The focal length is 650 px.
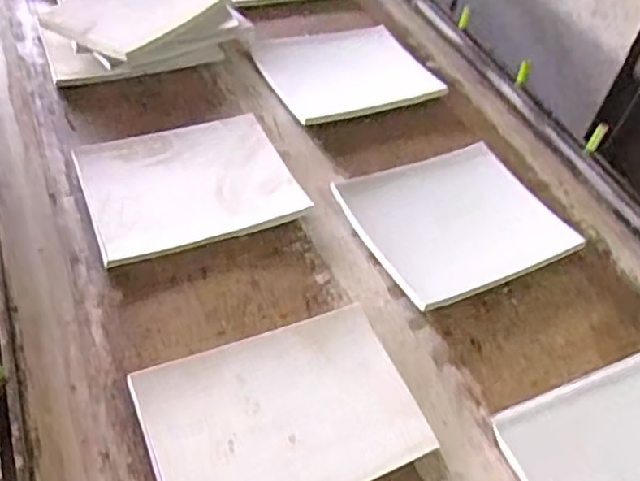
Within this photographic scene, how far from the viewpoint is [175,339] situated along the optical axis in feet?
2.428

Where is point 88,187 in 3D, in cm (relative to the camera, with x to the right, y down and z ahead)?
(-30.9, -7.1, 86.5)

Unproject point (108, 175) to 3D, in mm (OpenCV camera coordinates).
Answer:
(-286, -88, 878)

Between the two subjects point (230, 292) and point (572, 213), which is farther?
point (572, 213)

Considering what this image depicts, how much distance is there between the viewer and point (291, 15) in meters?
1.185

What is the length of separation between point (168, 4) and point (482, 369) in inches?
30.49

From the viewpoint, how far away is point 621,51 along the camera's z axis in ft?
4.022

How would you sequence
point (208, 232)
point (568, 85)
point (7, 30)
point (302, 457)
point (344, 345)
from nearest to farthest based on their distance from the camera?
point (302, 457) < point (344, 345) < point (208, 232) < point (7, 30) < point (568, 85)

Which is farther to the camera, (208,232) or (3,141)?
(3,141)

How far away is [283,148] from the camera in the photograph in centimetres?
95.9

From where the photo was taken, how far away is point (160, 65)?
40.15 inches

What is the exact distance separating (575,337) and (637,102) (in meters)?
0.648

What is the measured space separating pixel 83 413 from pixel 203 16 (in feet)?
2.208

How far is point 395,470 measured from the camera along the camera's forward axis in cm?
64.4

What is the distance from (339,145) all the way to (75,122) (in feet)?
1.268

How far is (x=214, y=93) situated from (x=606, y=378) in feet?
2.242

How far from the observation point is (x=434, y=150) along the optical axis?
102.0cm

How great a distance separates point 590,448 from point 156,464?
438 mm

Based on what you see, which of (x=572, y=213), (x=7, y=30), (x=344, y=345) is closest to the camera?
(x=344, y=345)

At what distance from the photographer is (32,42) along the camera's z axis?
1051 mm

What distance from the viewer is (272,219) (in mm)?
844

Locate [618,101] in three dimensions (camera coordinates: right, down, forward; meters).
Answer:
(0.576, -0.269, 1.252)

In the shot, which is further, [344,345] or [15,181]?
[15,181]
